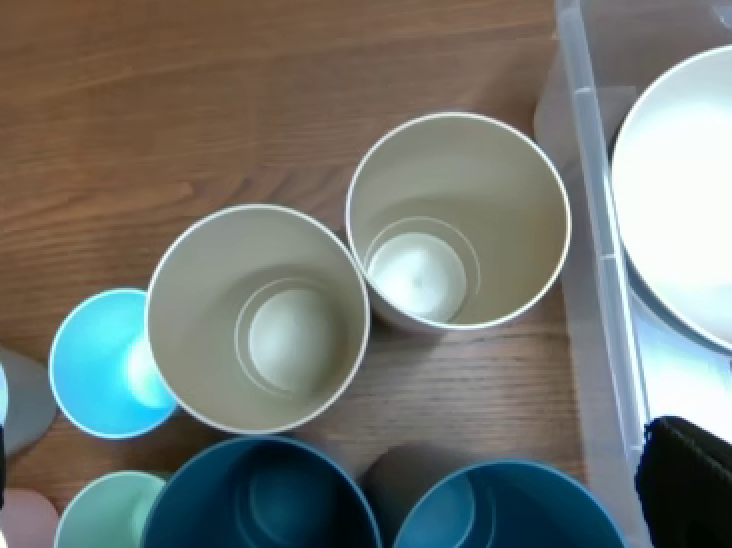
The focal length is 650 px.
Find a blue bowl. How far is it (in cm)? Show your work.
Position in the image: (117, 403)
Opposite edges: (87, 300), (125, 437)
Apparent size = sqrt((125 - 87)**2 + (437 - 300)**2) = 142 px
Actual size ~ 7.6 cm
Depth = focal length * actual size / apparent size = 650 * 7.6 / 142 = 34.8 cm
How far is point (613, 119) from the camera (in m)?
0.437
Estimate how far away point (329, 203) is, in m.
0.443
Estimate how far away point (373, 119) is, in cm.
45.7
